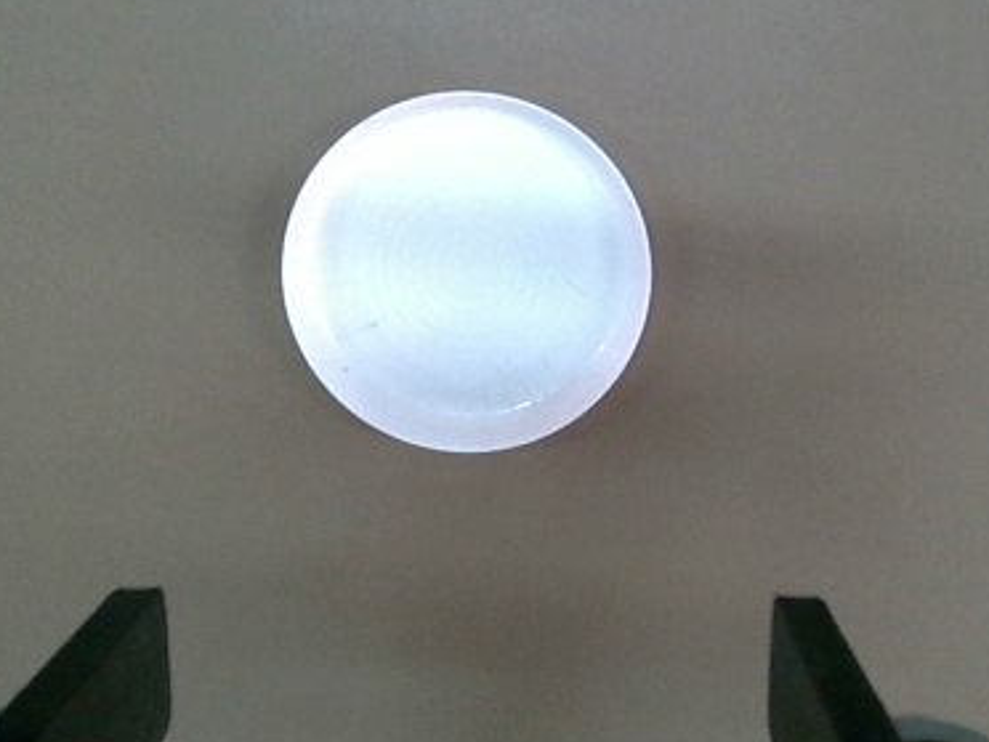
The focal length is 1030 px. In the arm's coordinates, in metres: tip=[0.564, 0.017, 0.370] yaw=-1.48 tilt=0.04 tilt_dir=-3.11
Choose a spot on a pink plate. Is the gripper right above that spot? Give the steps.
Pink plate: pixel (466, 269)
Spot straight below the gripper: (519, 249)
Offset right in the image: about -0.027 m
Offset up in the image: about -0.011 m
Image right, in the arm's axes = (cos(yaw), sin(yaw)) = (cos(-1.48), sin(-1.48)) = (0.091, -0.996)
Image up, in the arm's axes = (-sin(yaw), cos(yaw)) = (0.996, 0.091)
Move = offset right * image right + offset up * image up = -0.027 * (0.091, -0.996) + (-0.011) * (0.996, 0.091) = (-0.013, 0.026) m
New position = tip + move = (0.564, 0.017) + (-0.013, 0.026) = (0.551, 0.043) m
Length of the move = sqrt((-0.013)^2 + 0.026^2) = 0.029 m
Lined up (within 0.02 m)? 0.029 >= 0.02, so no
